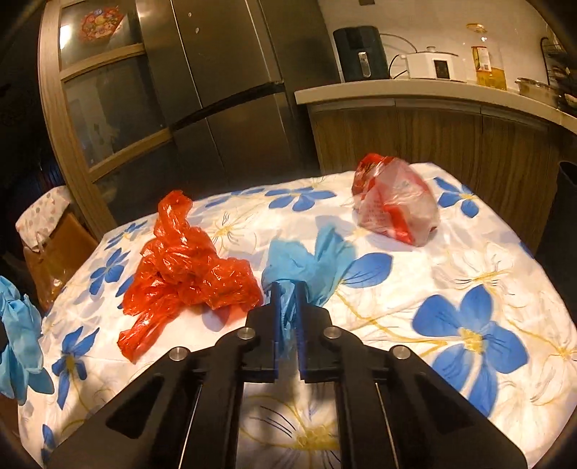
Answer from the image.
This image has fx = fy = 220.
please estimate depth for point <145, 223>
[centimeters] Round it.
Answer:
38 centimeters or so.
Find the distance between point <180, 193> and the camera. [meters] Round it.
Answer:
0.18 meters from the camera.
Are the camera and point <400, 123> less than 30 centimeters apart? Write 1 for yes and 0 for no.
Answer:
0
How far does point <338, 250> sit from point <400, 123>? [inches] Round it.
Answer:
About 24 inches.
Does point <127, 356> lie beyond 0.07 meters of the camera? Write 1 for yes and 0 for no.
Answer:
1
